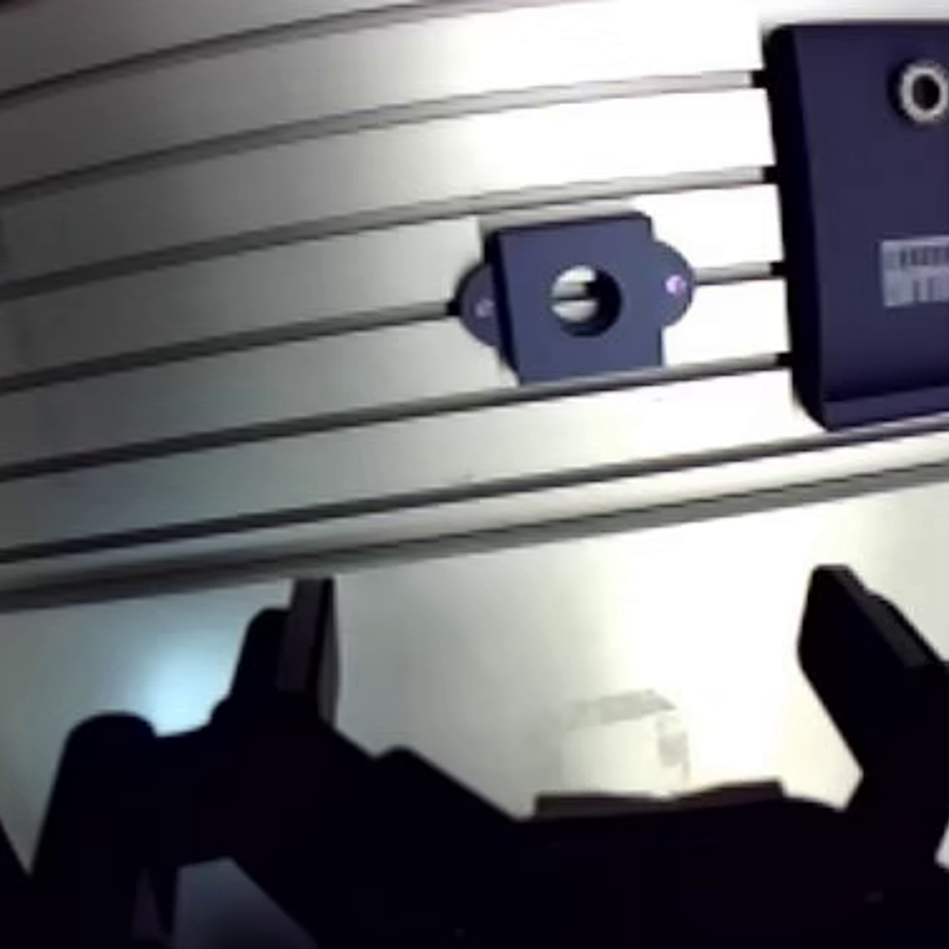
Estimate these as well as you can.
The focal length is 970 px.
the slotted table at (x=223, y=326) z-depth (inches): 19.1
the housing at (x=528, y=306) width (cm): 7.6
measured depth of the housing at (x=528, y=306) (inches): 17.9
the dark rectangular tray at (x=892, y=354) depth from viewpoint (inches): 18.8
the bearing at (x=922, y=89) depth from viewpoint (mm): 422
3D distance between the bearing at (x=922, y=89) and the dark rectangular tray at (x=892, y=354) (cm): 14.6
